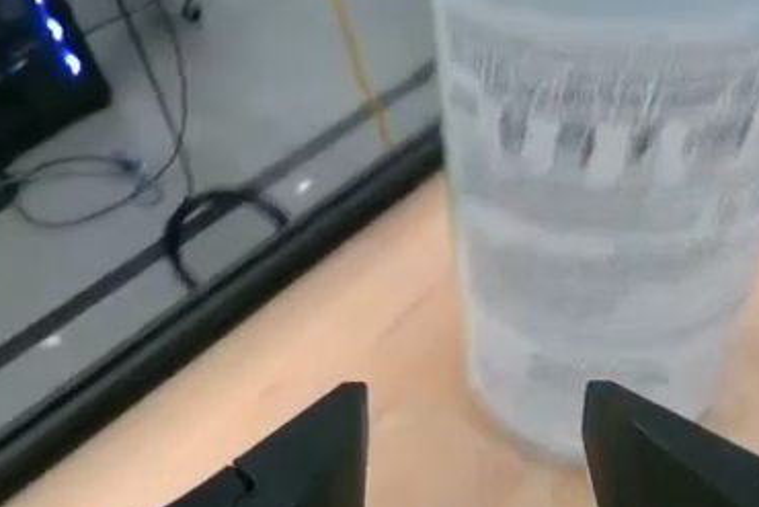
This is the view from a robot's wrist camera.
**The white canister at pixel (632, 159), relative to the gripper: left side or right side? Answer in JSON.**
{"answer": "right"}

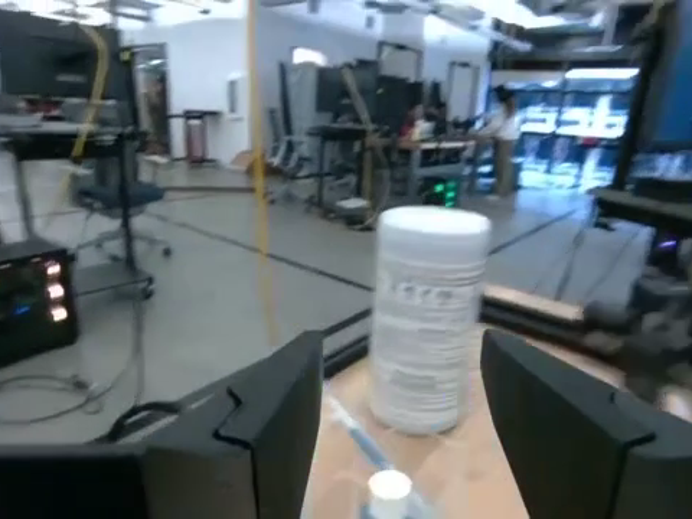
**The white lidded container at pixel (430, 317), relative to the gripper: left side or right side? Answer in JSON.**
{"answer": "right"}

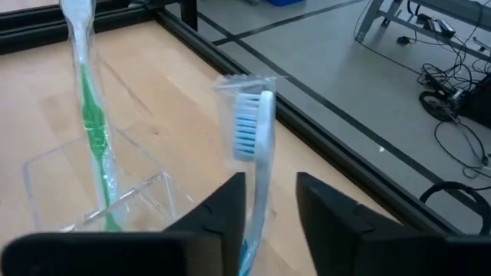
**The green toothbrush at pixel (93, 115), relative to the gripper: left side or right side? Answer in JSON.**
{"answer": "left"}

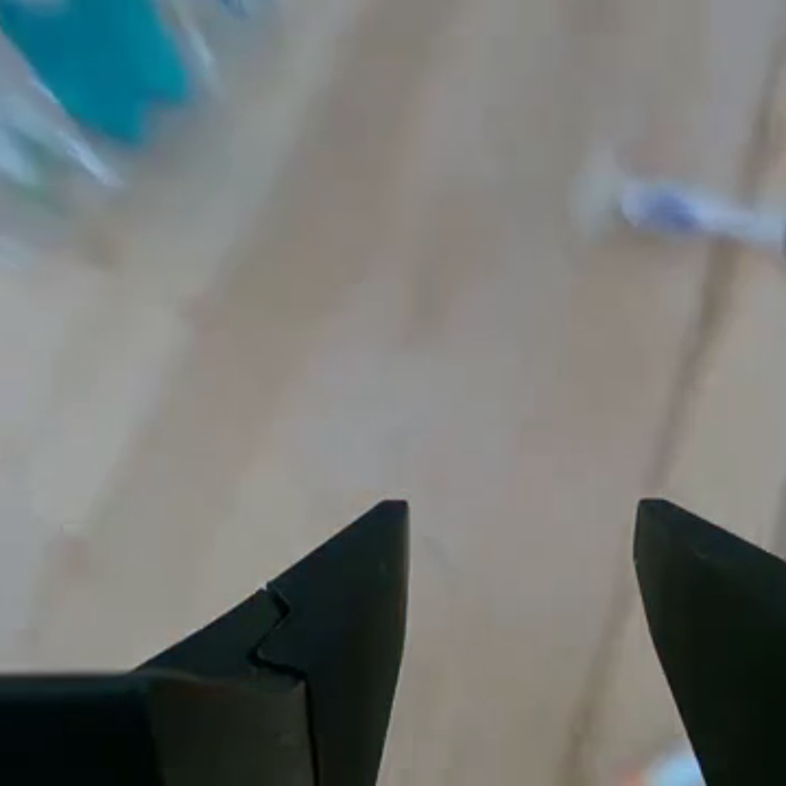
**The tumbler at pixel (9, 88), relative to the gripper: left side or right side? Answer in JSON.**
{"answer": "left"}

